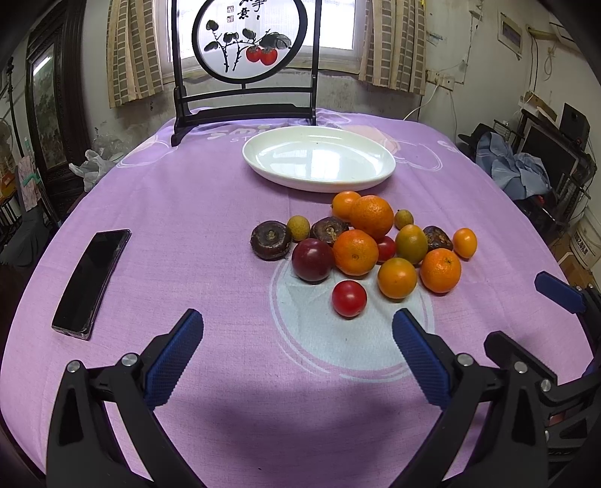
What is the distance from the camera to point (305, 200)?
0.305 metres

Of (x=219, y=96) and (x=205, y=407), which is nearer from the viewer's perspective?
(x=205, y=407)

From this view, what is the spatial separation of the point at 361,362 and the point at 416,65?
1.185 meters

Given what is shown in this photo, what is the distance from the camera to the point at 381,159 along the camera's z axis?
1.228 feet

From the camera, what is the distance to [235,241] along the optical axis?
0.250 metres

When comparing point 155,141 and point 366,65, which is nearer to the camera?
point 155,141

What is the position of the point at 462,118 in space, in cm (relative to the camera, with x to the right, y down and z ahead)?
(101.4, -78.6, 97.7)

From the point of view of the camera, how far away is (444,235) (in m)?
0.235

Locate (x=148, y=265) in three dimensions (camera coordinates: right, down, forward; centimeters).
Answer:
(-16.6, 2.0, 22.0)

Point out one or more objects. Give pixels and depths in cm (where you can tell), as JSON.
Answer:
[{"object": "cherry tomato", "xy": [348, 298], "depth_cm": 18.0}, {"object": "empty white oval plate", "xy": [319, 186], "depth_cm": 28.2}, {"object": "dark-framed decorative screen", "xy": [244, 109], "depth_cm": 50.2}, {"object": "dark plum", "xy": [313, 259], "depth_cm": 20.0}, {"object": "black phone", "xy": [92, 282]}]

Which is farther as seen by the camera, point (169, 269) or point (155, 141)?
point (155, 141)

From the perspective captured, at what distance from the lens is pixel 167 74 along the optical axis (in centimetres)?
80.7

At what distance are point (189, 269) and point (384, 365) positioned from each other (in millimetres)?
204

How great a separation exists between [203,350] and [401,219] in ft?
0.842

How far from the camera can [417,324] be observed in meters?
0.090

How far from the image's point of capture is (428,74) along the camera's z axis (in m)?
0.832

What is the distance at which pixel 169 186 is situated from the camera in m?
0.327

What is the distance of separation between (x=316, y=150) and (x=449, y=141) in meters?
0.484
